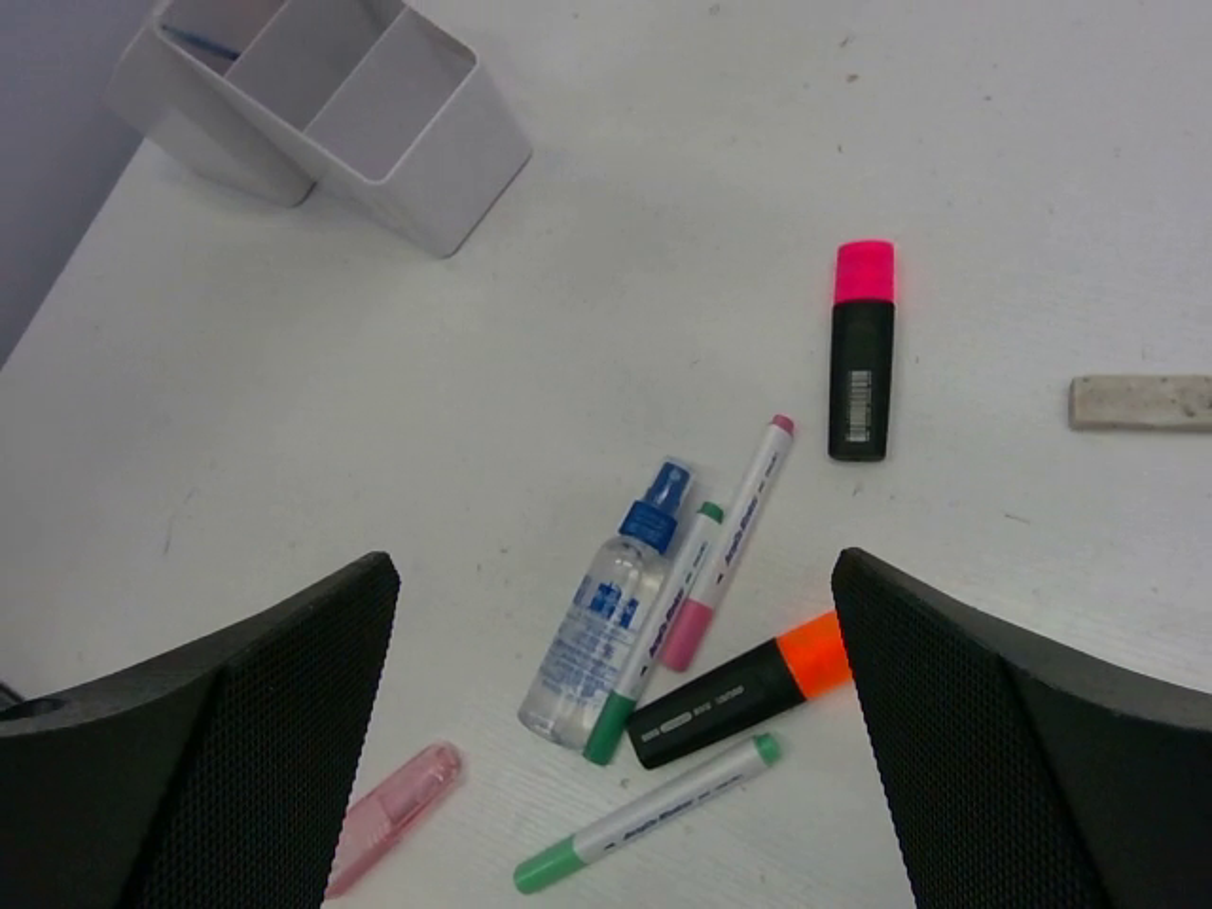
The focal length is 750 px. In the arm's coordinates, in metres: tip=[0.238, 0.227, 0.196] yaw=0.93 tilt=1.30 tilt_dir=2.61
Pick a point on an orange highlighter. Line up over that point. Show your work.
Orange highlighter: at (739, 692)
Where the gripper would land: (769, 666)
Gap right in the picture ≈ -0.013 m
Gap up in the picture ≈ -0.010 m
Picture right, in the arm's axes = (cos(yaw), sin(yaw)) = (cos(0.93), sin(0.93)) = (0.598, 0.802)
Picture up, in the arm's axes = (-sin(yaw), cos(yaw)) = (-0.802, 0.598)
Move = gap right × picture right + gap up × picture up = -0.013 × (0.598, 0.802) + (-0.010) × (-0.802, 0.598) = (0.000, -0.016) m
Goal = tip + move = (0.238, 0.227) + (0.000, -0.016) = (0.238, 0.211) m
Distance to move = √(0.000² + (-0.016)²) = 0.016 m
Lined up already (within 0.02 m)? 0.016 < 0.02, so yes
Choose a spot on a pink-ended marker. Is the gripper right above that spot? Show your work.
Pink-ended marker: at (724, 546)
Where the gripper would land: (769, 666)
Gap right in the picture ≈ -0.017 m
Gap up in the picture ≈ 0.051 m
Picture right, in the arm's axes = (cos(yaw), sin(yaw)) = (cos(0.93), sin(0.93)) = (0.598, 0.802)
Picture up, in the arm's axes = (-sin(yaw), cos(yaw)) = (-0.802, 0.598)
Move = gap right × picture right + gap up × picture up = -0.017 × (0.598, 0.802) + 0.051 × (-0.802, 0.598) = (-0.051, 0.017) m
Goal = tip + move = (0.238, 0.227) + (-0.051, 0.017) = (0.187, 0.244) m
Distance to move = √((-0.051)² + 0.017²) = 0.054 m
Lined up (within 0.02 m)? 0.054 ≥ 0.02, so no
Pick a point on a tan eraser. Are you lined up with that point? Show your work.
Tan eraser: at (1140, 398)
Where the gripper would land: (769, 666)
Gap right in the picture ≈ 0.150 m
Gap up in the picture ≈ 0.095 m
Picture right, in the arm's axes = (cos(yaw), sin(yaw)) = (cos(0.93), sin(0.93)) = (0.598, 0.802)
Picture up, in the arm's axes = (-sin(yaw), cos(yaw)) = (-0.802, 0.598)
Move = gap right × picture right + gap up × picture up = 0.150 × (0.598, 0.802) + 0.095 × (-0.802, 0.598) = (0.014, 0.177) m
Goal = tip + move = (0.238, 0.227) + (0.014, 0.177) = (0.252, 0.404) m
Distance to move = √(0.014² + 0.177²) = 0.178 m
Lined up (within 0.02 m)? 0.178 ≥ 0.02, so no
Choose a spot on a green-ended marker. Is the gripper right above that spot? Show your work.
Green-ended marker: at (654, 635)
Where the gripper would land: (769, 666)
Gap right in the picture ≈ -0.049 m
Gap up in the picture ≈ 0.016 m
Picture right, in the arm's axes = (cos(yaw), sin(yaw)) = (cos(0.93), sin(0.93)) = (0.598, 0.802)
Picture up, in the arm's axes = (-sin(yaw), cos(yaw)) = (-0.802, 0.598)
Move = gap right × picture right + gap up × picture up = -0.049 × (0.598, 0.802) + 0.016 × (-0.802, 0.598) = (-0.042, -0.030) m
Goal = tip + move = (0.238, 0.227) + (-0.042, -0.030) = (0.196, 0.197) m
Distance to move = √((-0.042)² + (-0.030)²) = 0.052 m
Lined up (within 0.02 m)? 0.052 ≥ 0.02, so no
